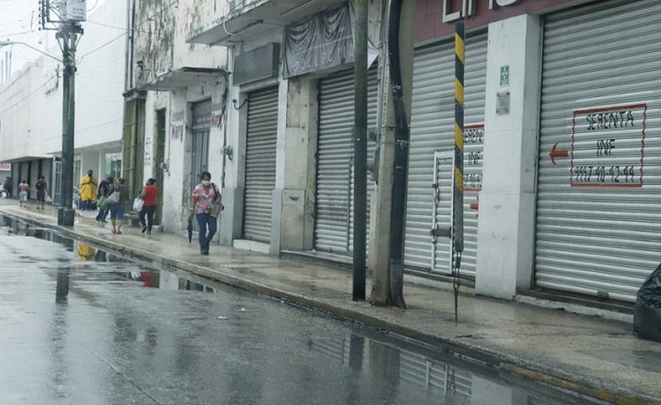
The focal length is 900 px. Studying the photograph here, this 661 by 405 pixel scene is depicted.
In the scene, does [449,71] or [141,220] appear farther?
[141,220]

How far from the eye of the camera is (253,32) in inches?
896

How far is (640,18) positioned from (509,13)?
2.32 m

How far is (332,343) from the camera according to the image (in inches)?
388

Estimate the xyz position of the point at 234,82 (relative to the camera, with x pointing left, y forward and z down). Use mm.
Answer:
(2598, 24406, -3251)

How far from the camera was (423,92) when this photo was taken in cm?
1620

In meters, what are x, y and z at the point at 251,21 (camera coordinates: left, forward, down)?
(1.88, 21.45, -4.32)

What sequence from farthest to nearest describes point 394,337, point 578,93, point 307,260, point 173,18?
1. point 173,18
2. point 307,260
3. point 578,93
4. point 394,337

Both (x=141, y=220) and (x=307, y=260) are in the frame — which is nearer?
(x=307, y=260)

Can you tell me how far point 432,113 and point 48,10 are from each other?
2503 cm

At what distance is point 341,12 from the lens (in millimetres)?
18656

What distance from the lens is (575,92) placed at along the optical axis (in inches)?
500

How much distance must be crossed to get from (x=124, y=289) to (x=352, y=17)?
7.42 m

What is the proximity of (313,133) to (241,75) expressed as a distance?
392 centimetres

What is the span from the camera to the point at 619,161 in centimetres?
1187

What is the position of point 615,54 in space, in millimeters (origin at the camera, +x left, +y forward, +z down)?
(-3809, 12047, -1984)

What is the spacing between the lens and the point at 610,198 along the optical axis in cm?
1202

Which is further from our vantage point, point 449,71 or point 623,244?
point 449,71

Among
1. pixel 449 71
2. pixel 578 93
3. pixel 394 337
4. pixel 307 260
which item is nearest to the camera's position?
pixel 394 337

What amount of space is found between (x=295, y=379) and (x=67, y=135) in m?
26.9

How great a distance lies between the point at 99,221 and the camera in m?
35.5

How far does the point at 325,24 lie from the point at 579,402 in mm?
13319

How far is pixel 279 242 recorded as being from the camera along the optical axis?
20.9 meters
